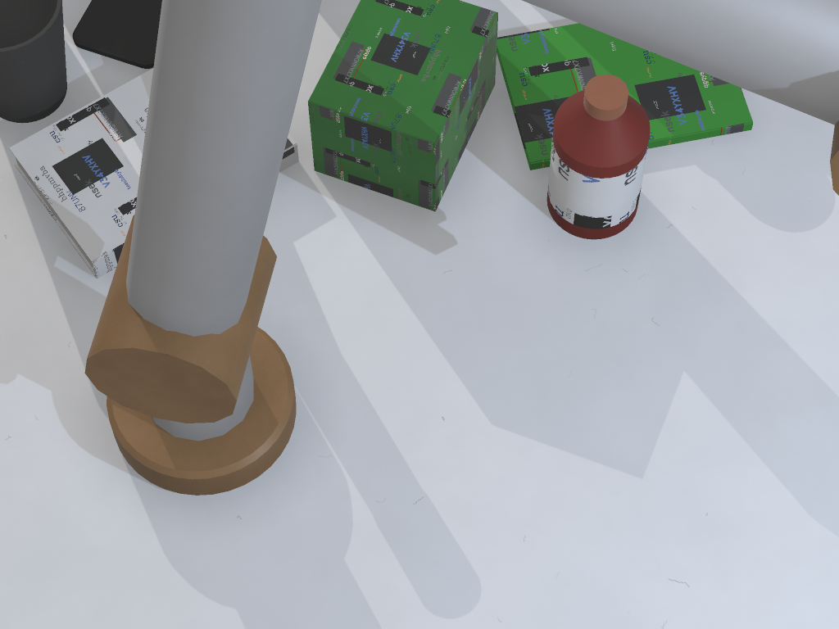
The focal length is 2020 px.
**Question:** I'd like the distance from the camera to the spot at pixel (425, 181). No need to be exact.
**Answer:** Maybe 1.5 m.

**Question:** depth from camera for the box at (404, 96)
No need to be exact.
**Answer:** Approximately 1.4 m.

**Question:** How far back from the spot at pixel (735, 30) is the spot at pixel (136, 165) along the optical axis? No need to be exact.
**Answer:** Just about 0.6 m.

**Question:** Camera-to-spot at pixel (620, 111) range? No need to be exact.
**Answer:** 1.4 m from the camera.

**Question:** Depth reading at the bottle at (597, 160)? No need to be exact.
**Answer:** Roughly 1.4 m from the viewpoint.

